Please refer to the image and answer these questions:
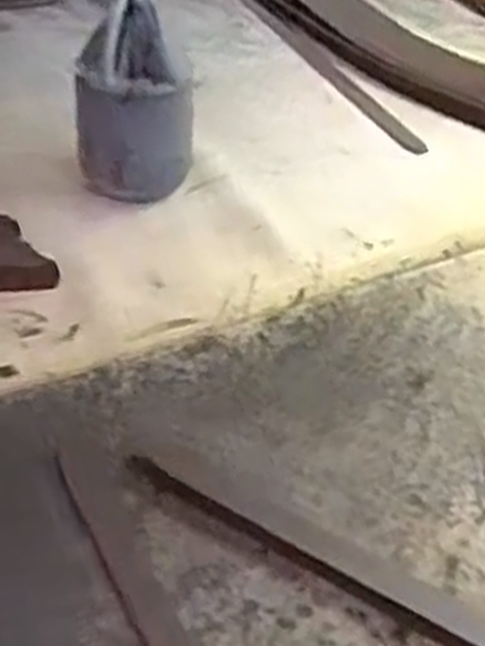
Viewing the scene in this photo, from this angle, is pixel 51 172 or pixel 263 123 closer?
pixel 51 172

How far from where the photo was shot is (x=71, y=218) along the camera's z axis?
1156 millimetres

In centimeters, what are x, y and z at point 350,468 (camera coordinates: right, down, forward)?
(10.2, 13.8, 90.9)

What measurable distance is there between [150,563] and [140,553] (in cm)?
1.2

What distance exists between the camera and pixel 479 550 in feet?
2.795

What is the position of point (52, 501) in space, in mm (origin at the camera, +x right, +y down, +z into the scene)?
(-162, 153, 829)

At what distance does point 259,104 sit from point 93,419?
740 millimetres

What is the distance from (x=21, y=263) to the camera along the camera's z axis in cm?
104.7

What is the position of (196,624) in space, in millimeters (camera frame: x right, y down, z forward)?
(-37, 240, 769)

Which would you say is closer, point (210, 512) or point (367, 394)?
point (210, 512)

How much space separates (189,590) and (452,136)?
0.881 metres

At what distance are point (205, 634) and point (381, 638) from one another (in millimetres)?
142

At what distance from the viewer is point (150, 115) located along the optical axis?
3.759 ft

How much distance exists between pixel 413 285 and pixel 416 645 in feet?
1.550

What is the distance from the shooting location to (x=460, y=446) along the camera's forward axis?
940 mm

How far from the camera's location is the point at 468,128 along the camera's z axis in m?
1.442

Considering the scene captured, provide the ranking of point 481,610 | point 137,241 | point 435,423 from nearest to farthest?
point 481,610 → point 435,423 → point 137,241

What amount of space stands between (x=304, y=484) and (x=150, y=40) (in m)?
0.562

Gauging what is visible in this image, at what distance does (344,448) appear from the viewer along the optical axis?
92.8cm

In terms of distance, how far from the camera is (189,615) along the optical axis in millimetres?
772

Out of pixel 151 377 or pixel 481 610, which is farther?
pixel 151 377

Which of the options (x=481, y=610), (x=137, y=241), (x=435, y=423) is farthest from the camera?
(x=137, y=241)

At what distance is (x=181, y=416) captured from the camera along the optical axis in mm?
933
